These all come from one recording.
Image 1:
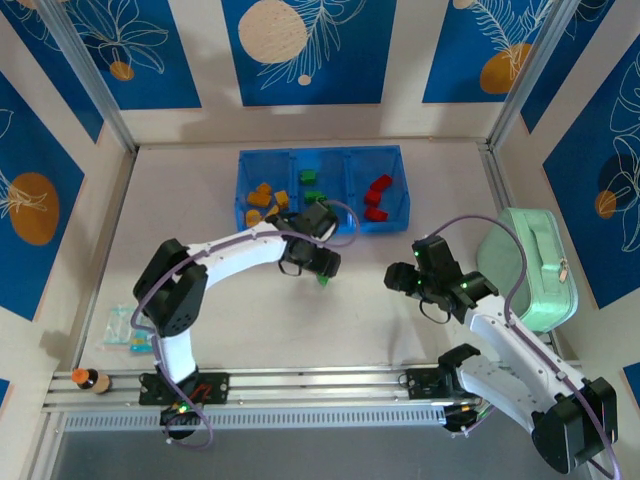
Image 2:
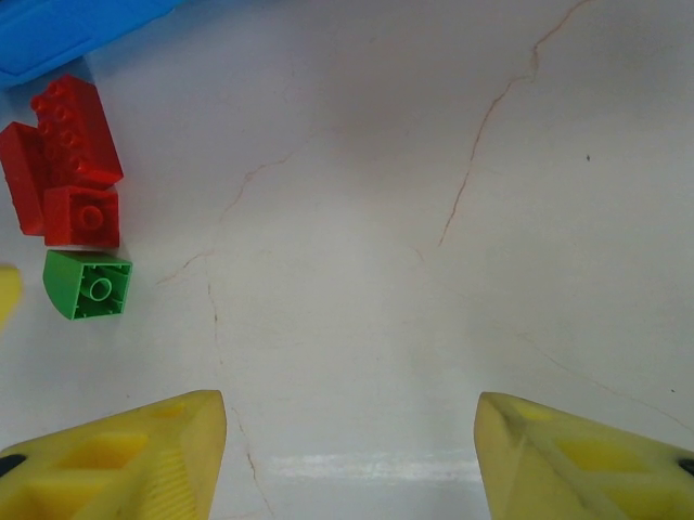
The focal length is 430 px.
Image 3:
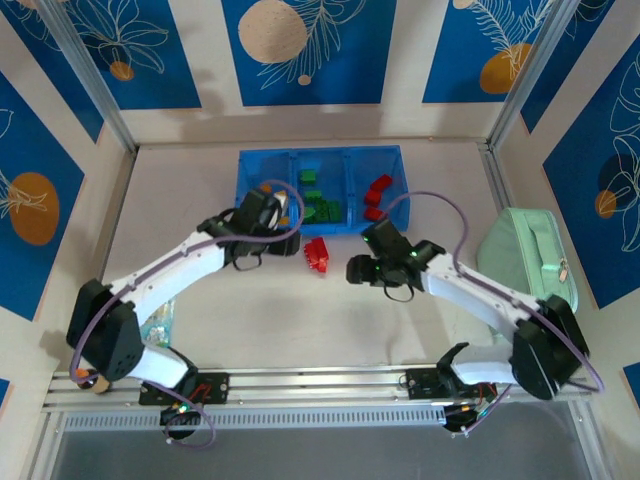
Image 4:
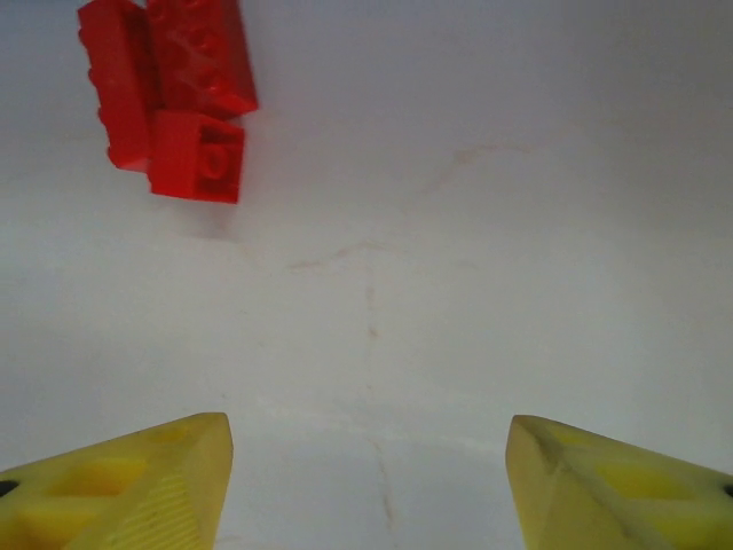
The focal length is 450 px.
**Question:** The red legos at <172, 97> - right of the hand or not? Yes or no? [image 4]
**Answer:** no

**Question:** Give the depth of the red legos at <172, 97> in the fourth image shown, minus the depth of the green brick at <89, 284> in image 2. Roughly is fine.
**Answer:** -53 millimeters

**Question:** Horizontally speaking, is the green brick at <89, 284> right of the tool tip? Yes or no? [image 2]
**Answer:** no

